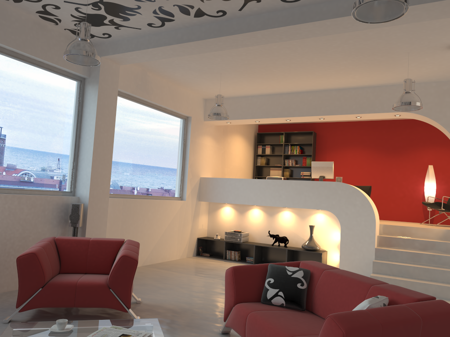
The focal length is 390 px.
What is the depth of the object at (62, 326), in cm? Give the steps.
Endpoints: (50, 328), (73, 327)
Physical size ~ 16.9 cm
Size in the image = sqrt((73 - 50)**2 + (328 - 327)**2) = 23 px
Distance = focal length * physical size / size in the image = 390 * 16.9 / 23 = 286.6 cm
